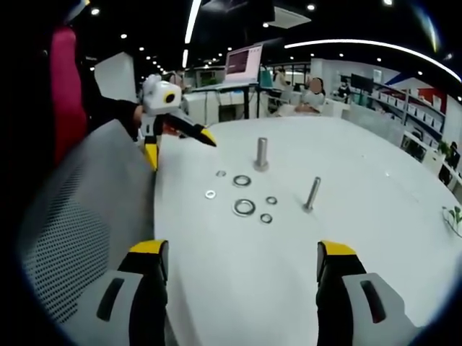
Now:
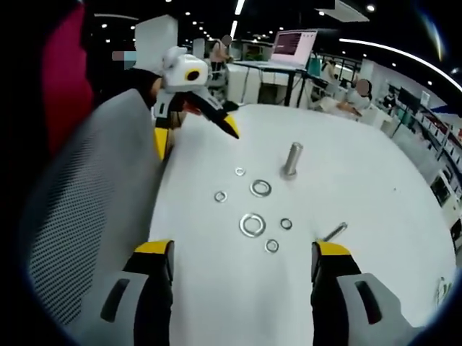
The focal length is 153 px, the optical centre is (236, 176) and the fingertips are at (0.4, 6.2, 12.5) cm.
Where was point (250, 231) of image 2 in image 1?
[243, 212]
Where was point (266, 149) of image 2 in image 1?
[238, 153]
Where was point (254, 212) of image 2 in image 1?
[242, 198]
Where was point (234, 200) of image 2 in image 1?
[222, 194]
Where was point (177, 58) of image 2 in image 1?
[155, 85]
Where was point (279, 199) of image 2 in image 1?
[260, 185]
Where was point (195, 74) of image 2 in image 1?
[171, 97]
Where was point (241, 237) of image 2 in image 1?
[236, 218]
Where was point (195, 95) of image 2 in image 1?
[173, 116]
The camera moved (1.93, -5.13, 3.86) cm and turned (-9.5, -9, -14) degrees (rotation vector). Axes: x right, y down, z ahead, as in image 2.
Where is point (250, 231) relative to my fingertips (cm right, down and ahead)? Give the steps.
Match in image 1: (243, 212)
Lens distortion: small
Without the rotation = (243, 212) rotated by (9.5, 9, 14) degrees = (261, 190)
Disparity in y = 190 − 231 = -41 px
Pixels from centre = 190 − 176 = 14 px
Depth = (focal length × move down − pixels from centre × move ahead) ÷ disparity = (153 × (-5.13) − 14 × 3.86) ÷ (-41) = (-784.89 − 54.04) ÷ (-41) = -838.93 ÷ (-41) = 20.5 cm
Right of the camera ≈ 2.0 cm
Down from the camera ≈ 7.8 cm
From the fingertips = (right, down, depth) − fingertips = (2.0, 7.8, 20.5) − (0.4, 6.2, 12.5) = (1.6, 1.6, 8.0) cm
Would closing now pinch that exact spot? no
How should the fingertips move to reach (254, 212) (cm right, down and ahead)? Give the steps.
Match in image 1: (242, 198)
Lens distortion: small
Without the rotation = (242, 198) rotated by (9.5, 9, 14) degrees = (264, 177)
Disparity in y = 177 − 212 = -35 px
Pixels from centre = 177 − 176 = 1 px
Depth = (focal length × move down − pixels from centre × move ahead) ÷ disparity = (153 × (-5.13) − 1 × 3.86) ÷ (-35) = (-784.89 − 3.86) ÷ (-35) = -788.75 ÷ (-35) = 22.5 cm
Right of the camera = (x − centre x) × depth ÷ focal length = (254 − 236) × 22.5 ÷ 153 = 2.6 cm
Down from the camera = (y − centre y) × depth ÷ focal length = (212 − 176) × 22.5 ÷ 153 = 5.3 cm
From the fingertips = (right, down, depth) − fingertips = (2.6, 5.3, 22.5) − (0.4, 6.2, 12.5) = (2.2, -0.9, 10.0) cm
Would closing now pinch that exact spot? no
